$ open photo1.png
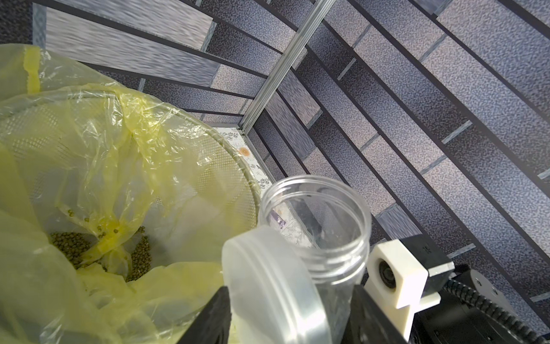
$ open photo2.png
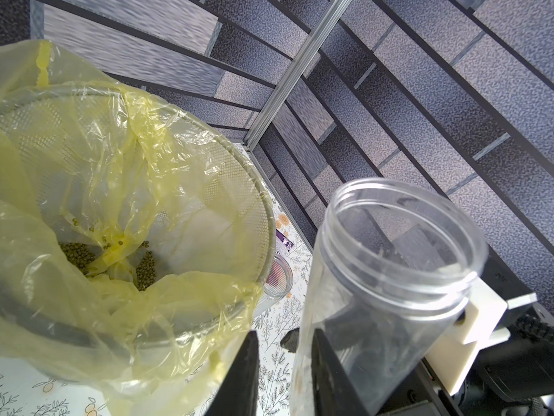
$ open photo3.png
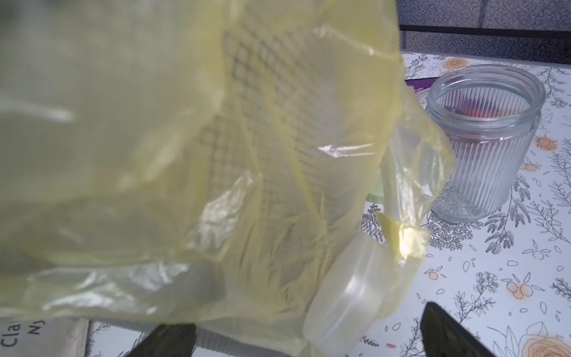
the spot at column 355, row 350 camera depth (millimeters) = 214
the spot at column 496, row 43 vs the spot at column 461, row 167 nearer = spot at column 461, row 167
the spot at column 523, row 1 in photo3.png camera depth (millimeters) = 386
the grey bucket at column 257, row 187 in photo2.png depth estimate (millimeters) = 288
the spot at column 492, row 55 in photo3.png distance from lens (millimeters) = 469
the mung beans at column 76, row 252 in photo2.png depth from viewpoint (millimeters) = 290
